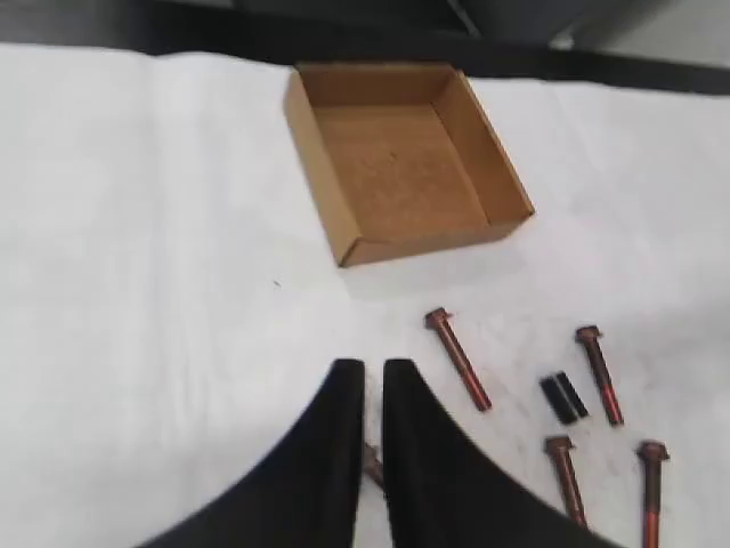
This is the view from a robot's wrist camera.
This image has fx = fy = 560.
(1) Give me the range from the camera to the spot at column 619, row 151. Tell me briefly.
Solution: Close to 57.7 cm.
(2) For my depth test, please say which of the spot at column 302, row 94 and the spot at column 253, row 514 is the farther object. Answer in a sentence.
Solution: The spot at column 302, row 94 is the more distant one.
(3) How far back from the lens is the spot at column 630, row 457? Answer in a sentence.
Solution: The depth is 39.1 cm.
(4) Between the spot at column 619, row 151 and the spot at column 3, row 402, how far is it? Answer in a sentence.
Solution: The distance is about 55.6 cm.
(5) Distance of the spot at column 724, row 505 from the lens? Answer in a sentence.
Solution: I'd say 39.9 cm.
(6) How far back from the lens is the spot at column 153, row 45? Tell me briefly.
Solution: 43.7 cm, roughly.
(7) Camera distance of the spot at column 3, row 402? Tell me briefly.
Solution: Roughly 27.7 cm from the viewpoint.
(8) What is the direct line distance between the spot at column 253, row 514 and the spot at column 302, row 94? Tell me briefly.
Solution: Somewhere around 37.1 cm.
